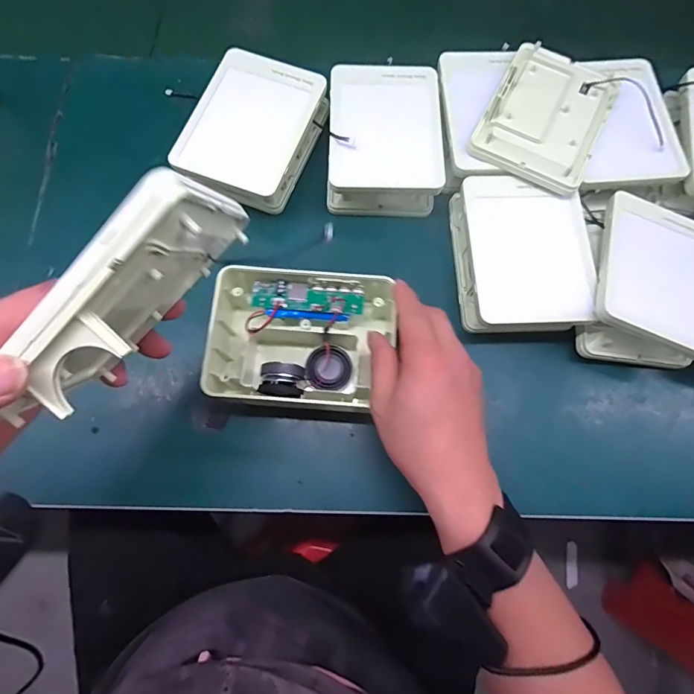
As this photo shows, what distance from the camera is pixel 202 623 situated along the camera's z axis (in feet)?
1.167

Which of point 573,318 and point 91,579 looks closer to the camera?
point 573,318

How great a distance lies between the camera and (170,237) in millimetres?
162

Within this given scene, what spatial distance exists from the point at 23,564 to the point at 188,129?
103.8 cm

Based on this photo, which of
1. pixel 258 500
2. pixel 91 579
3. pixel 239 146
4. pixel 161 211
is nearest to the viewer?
pixel 161 211

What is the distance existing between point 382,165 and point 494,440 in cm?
25.5

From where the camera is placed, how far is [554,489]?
0.338 m

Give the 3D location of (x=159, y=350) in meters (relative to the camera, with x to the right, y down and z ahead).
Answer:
(-0.117, 0.002, 0.262)

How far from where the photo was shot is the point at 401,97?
38.6cm

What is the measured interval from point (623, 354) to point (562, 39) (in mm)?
459

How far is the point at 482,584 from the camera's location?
254 mm

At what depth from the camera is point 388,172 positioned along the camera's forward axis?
0.368 meters

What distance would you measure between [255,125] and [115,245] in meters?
0.322

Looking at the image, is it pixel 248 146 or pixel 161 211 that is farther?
pixel 248 146

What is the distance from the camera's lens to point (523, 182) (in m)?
0.366

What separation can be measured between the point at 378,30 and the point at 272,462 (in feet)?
1.838

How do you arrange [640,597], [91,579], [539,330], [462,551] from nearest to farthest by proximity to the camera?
[462,551]
[539,330]
[91,579]
[640,597]

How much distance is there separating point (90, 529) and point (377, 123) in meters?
0.535

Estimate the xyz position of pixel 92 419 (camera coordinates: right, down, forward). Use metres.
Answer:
(-0.209, 0.060, 0.345)

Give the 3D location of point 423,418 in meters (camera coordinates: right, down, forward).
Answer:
(0.048, 0.044, 0.262)

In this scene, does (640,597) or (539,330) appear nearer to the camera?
(539,330)

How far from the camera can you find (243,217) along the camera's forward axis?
0.239 metres

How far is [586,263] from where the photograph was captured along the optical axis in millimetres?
351
